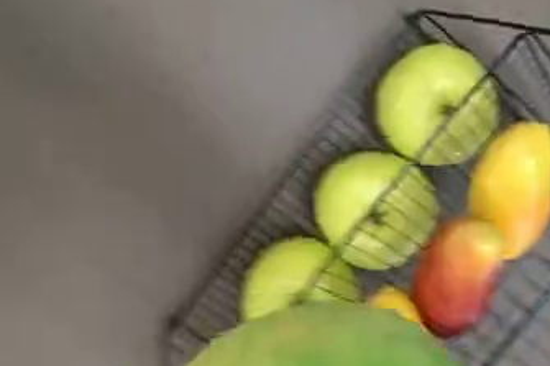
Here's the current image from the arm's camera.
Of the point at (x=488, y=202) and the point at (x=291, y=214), the point at (x=488, y=202) is higher.
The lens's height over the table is 649 mm.
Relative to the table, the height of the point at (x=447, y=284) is 210 mm.
